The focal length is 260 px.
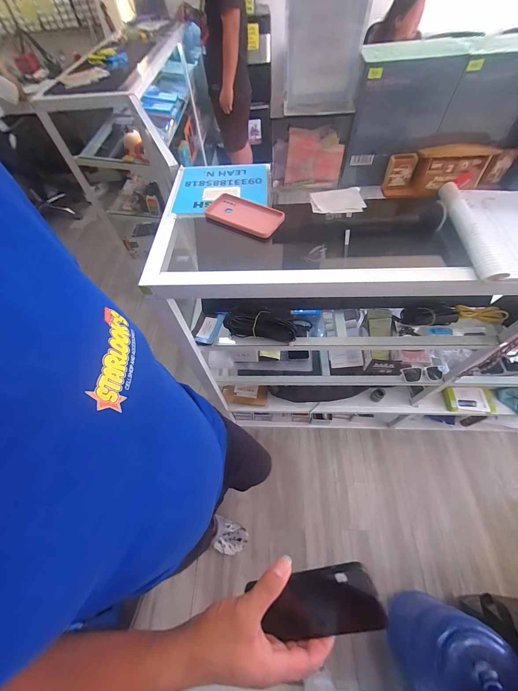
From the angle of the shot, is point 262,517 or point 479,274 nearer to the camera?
point 479,274

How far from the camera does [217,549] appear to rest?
1059 millimetres

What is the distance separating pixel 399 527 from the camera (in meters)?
1.11

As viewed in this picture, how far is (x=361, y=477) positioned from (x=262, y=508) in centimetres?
48.2

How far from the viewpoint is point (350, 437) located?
4.217 feet

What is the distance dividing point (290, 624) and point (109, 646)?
0.19m

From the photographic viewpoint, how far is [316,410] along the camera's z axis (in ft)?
3.54

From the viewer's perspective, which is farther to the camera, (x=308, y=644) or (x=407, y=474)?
(x=407, y=474)

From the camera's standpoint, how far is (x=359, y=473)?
1233 millimetres

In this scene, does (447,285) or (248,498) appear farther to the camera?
(248,498)

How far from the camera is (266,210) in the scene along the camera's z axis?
1.805ft

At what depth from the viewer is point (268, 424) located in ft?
4.33

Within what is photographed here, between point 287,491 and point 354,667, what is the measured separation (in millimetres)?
592

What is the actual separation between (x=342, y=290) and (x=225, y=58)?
196.7 centimetres

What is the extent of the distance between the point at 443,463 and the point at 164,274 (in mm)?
1438

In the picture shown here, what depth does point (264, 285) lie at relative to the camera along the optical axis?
0.46 metres

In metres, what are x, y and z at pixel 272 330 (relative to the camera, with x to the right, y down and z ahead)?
(0.035, -0.037, 0.657)

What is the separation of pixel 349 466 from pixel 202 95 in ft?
8.58

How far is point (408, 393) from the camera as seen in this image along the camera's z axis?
1072mm

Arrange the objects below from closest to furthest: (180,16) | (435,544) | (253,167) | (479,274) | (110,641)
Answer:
(110,641), (479,274), (253,167), (435,544), (180,16)

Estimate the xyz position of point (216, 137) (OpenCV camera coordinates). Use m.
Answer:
(-0.338, -1.656, 2.076)

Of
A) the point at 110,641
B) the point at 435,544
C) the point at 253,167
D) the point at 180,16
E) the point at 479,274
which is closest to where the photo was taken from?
the point at 110,641

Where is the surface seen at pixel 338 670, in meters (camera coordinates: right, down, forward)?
(0.277, 1.132, 0.909)
